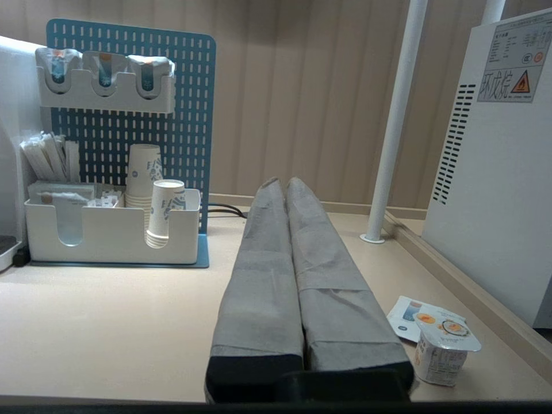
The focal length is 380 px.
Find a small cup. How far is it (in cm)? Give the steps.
Position in the image: (145, 154)
Endpoints: (144, 144), (144, 198)
Apparent size = 198 − 144 = 54 px
True size ≈ 9.5 cm
Depth = focal length × true size / apparent size = 380 × 9.5 / 54 = 66.9 cm
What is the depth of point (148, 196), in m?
0.675
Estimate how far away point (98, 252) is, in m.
0.631
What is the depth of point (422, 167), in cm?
104.5
